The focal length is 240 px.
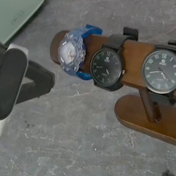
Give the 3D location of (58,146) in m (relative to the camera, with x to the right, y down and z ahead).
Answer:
(-0.051, 0.088, 0.413)

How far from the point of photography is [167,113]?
1.183ft

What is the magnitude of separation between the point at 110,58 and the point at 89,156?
0.182 metres

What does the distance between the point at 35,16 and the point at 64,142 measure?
0.351 meters

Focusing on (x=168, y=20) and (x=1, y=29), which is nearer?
(x=168, y=20)

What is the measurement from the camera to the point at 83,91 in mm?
450

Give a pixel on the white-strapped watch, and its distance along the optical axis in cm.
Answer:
(5, 85), 15.8 cm

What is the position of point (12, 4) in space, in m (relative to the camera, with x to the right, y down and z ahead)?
(-0.185, -0.192, 0.549)

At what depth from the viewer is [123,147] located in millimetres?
377

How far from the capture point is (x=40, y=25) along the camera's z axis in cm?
59.5

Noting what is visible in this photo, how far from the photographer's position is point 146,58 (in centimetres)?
23.8

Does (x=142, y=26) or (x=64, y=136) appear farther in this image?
(x=142, y=26)

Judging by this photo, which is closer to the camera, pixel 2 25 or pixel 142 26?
pixel 142 26

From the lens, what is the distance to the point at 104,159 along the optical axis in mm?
377

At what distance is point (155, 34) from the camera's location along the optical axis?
1.503ft

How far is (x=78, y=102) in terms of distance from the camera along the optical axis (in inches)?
17.42

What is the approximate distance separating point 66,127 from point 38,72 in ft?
0.795

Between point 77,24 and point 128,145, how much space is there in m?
0.295
